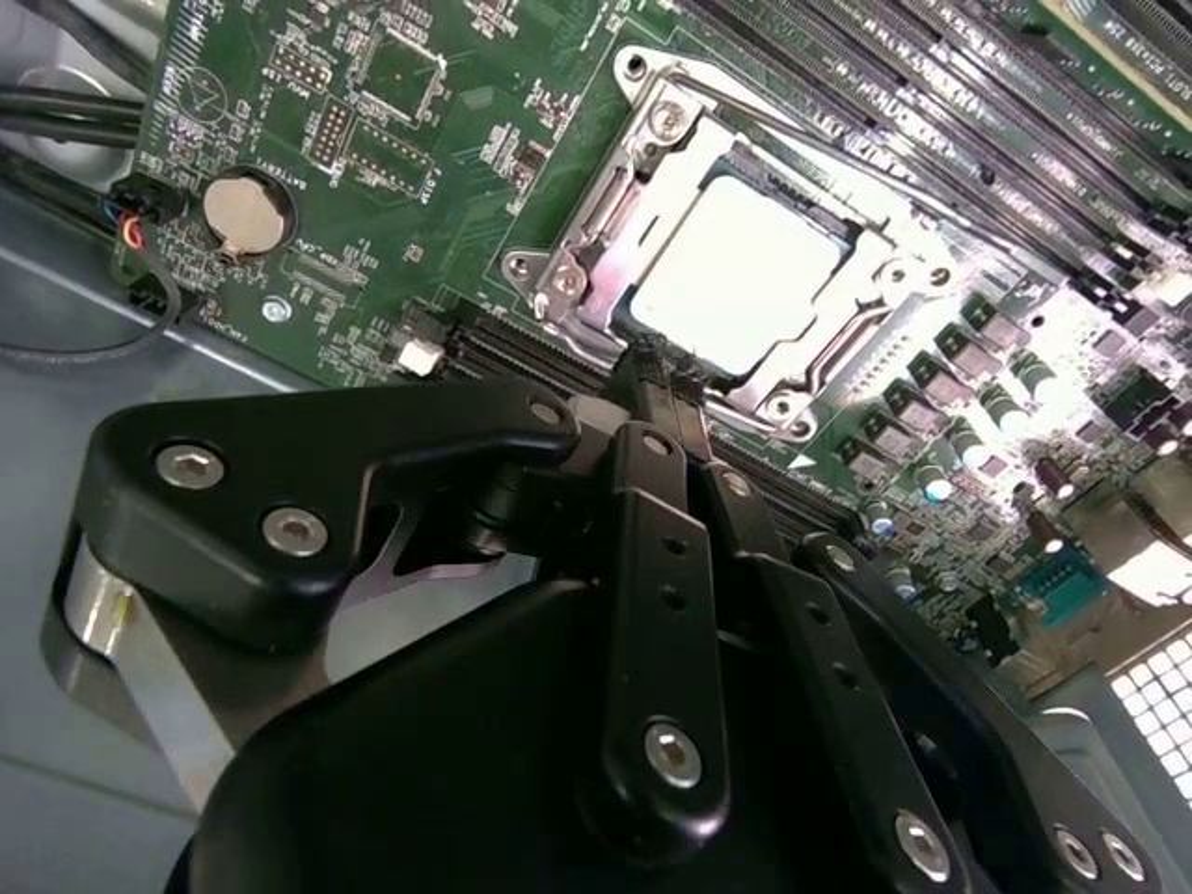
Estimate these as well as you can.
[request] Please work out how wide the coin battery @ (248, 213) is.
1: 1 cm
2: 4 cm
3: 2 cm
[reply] 3
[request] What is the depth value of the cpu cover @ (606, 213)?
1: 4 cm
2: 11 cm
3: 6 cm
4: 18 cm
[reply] 4
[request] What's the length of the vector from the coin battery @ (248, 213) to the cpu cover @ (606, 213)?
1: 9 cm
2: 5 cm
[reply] 1
